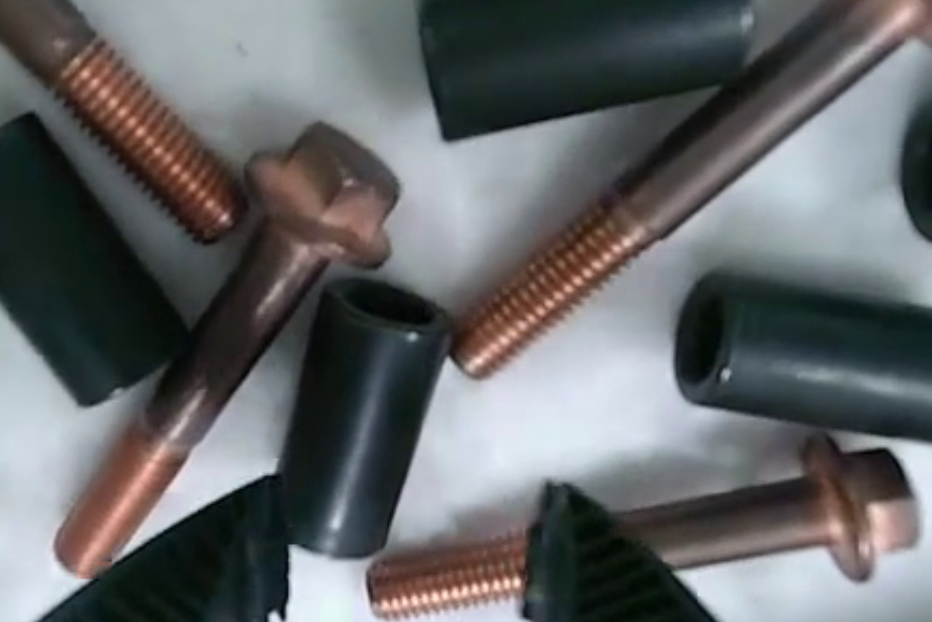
The estimated length of the black sleeve is 3.8 cm.
The copper bolt lies at roughly 13.6 cm from the camera.
The black sleeve is approximately 1.7 cm in width.
